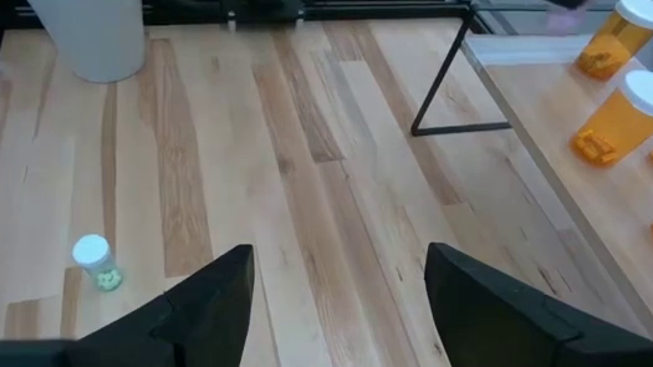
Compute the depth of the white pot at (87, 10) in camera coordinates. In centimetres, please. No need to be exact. 42
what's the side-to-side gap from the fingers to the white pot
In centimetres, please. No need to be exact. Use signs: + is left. 24
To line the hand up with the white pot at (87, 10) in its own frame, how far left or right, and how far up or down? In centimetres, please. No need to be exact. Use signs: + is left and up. (24, 9)
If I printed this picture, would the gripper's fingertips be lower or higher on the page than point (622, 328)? higher
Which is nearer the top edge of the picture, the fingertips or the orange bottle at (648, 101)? the orange bottle at (648, 101)
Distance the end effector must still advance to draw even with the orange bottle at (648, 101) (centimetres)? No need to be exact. 19
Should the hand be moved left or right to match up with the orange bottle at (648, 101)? right
